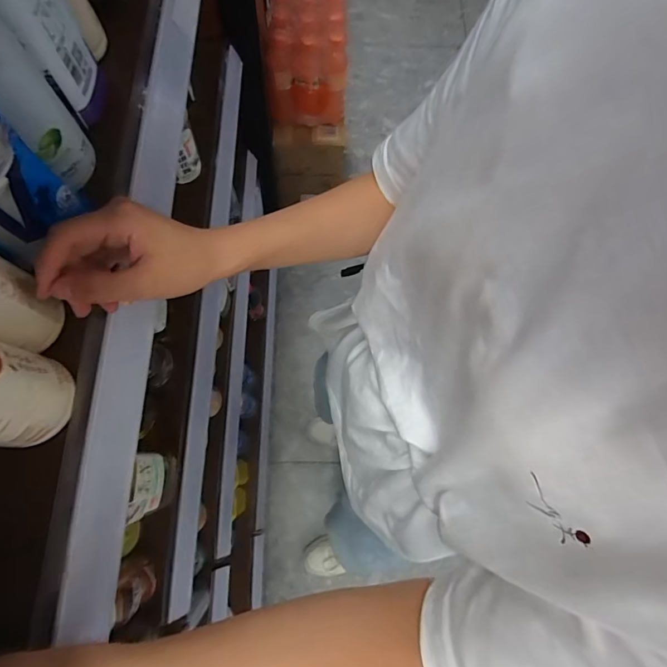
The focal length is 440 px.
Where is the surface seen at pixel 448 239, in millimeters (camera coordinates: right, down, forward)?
(73, -60, 278)

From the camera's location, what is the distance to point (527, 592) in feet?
0.821

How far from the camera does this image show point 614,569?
21.6 centimetres

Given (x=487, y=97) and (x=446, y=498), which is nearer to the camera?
(x=487, y=97)

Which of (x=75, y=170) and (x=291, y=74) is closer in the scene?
(x=75, y=170)

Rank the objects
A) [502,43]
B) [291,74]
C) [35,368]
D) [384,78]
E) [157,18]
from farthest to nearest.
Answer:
1. [384,78]
2. [291,74]
3. [157,18]
4. [35,368]
5. [502,43]

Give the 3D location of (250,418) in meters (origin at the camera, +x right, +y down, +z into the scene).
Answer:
(-0.221, 0.221, 1.164)

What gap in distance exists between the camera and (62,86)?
30.5 cm

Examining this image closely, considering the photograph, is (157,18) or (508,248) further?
(157,18)

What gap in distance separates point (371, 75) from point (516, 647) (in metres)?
1.857

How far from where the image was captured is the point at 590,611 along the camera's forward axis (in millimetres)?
221

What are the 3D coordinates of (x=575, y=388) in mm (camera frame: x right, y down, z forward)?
(114, 25, 214)

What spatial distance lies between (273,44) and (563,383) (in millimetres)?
958

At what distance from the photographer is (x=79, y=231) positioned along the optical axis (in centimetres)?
25.7

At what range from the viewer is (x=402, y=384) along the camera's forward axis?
0.382 meters

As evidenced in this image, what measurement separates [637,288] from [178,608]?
605mm

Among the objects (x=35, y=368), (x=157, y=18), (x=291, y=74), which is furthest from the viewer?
(x=291, y=74)

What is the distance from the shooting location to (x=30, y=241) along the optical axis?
0.266 metres

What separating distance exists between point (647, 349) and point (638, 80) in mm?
111

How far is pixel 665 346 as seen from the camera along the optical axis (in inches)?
7.23

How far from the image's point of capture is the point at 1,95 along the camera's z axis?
242 mm

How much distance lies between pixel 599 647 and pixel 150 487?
397mm

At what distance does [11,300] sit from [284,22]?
2.989 ft
